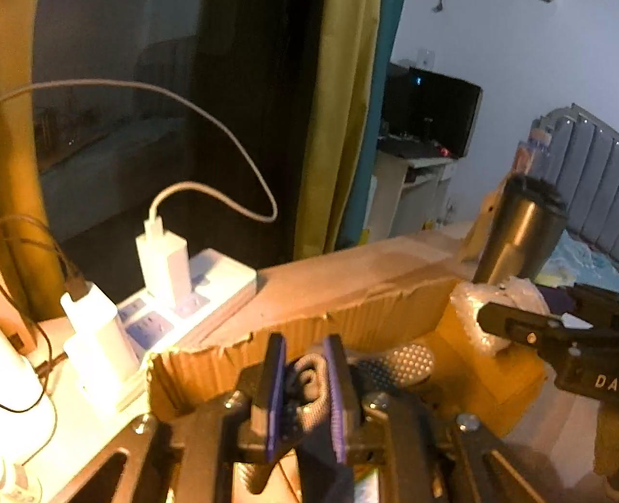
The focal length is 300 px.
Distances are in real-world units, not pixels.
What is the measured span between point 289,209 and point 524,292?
776 millimetres

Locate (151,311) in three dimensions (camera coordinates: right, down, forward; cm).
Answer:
(-13.5, 4.9, 22.2)

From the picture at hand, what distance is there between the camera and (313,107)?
705 millimetres

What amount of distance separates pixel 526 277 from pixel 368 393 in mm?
296

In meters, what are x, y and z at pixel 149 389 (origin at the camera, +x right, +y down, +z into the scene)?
(-0.081, 0.069, 0.121)

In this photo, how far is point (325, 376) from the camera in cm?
10.0

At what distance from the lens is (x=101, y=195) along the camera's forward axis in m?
0.435

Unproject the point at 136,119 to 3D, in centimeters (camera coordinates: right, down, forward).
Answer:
(-32.8, -25.9, 45.6)

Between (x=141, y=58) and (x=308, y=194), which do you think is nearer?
(x=141, y=58)

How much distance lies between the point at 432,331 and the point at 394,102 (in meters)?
1.424

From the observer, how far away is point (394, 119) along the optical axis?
1437mm

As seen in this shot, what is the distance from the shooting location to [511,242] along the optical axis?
0.862 feet

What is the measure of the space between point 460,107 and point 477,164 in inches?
18.86

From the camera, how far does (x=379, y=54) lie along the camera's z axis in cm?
73.4

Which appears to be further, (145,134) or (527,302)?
(145,134)

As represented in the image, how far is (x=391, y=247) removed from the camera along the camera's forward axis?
41.9 cm

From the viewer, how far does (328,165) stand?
0.784m

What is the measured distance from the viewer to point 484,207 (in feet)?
0.989

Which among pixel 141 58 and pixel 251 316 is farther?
pixel 141 58

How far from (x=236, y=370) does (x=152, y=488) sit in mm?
130

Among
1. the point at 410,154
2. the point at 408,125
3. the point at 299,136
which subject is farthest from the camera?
the point at 408,125

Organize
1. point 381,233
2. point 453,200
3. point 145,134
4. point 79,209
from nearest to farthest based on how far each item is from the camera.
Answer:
point 79,209 < point 145,134 < point 381,233 < point 453,200

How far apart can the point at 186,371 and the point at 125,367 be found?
51mm
